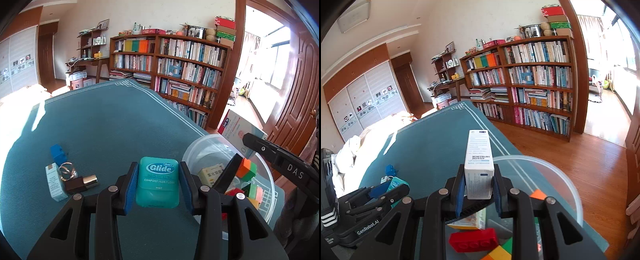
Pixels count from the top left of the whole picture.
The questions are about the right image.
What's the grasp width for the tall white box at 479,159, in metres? Approx. 0.025 m
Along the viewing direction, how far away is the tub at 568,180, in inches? Approx. 5.6 in
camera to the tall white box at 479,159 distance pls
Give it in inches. Approx. 4.4 in
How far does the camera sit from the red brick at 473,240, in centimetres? Approx. 11.6 cm
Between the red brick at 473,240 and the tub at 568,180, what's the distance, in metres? Approx. 0.162 m
